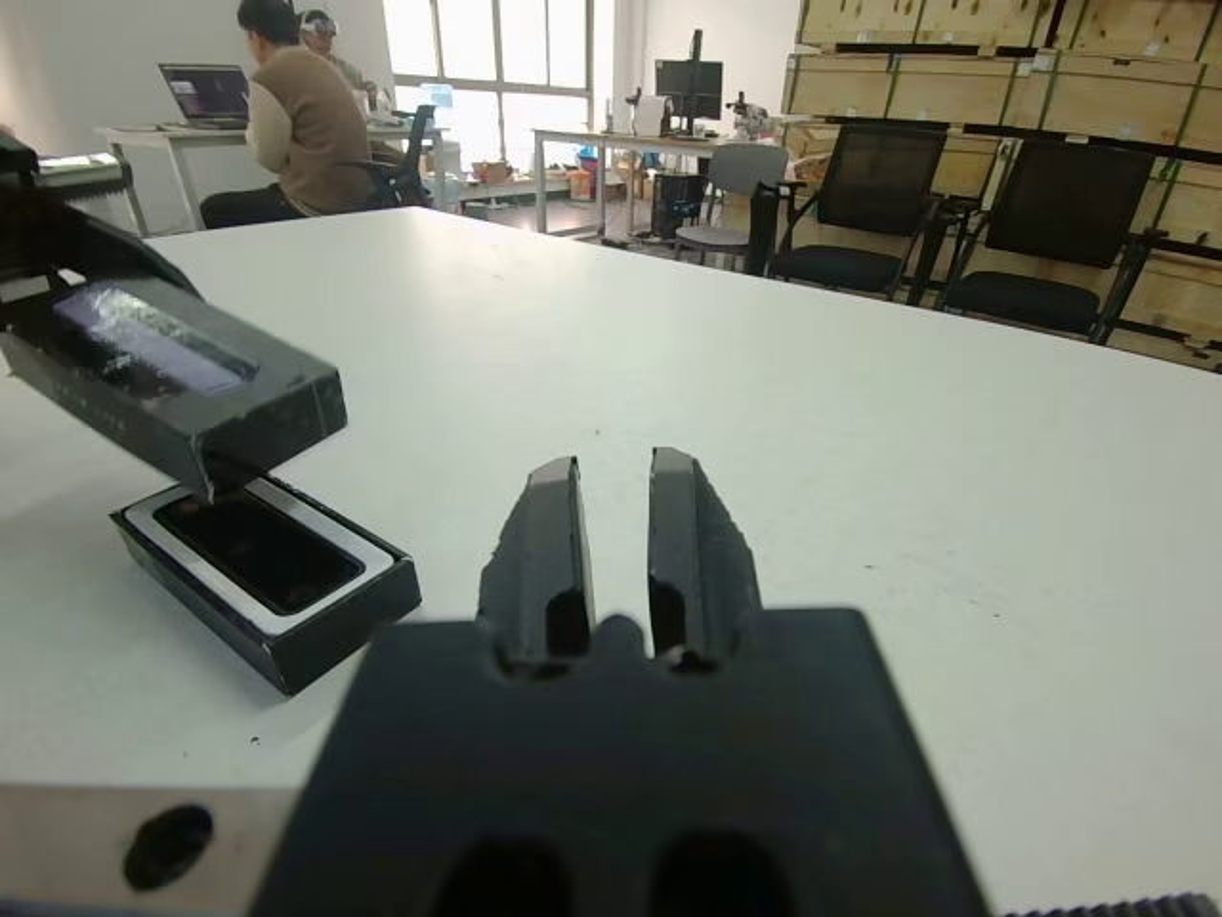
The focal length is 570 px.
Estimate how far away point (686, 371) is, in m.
0.387
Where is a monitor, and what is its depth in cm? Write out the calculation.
Position in the image: (205, 90)
Edges: (204, 65), (204, 117)
Apparent size = 117 - 65 = 52 px
True size ~ 20.8 cm
Distance from the camera = focal length * true size / apparent size = 570 * 20.8 / 52 = 228.0 cm
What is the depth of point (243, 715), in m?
0.161
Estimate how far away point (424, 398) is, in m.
0.336
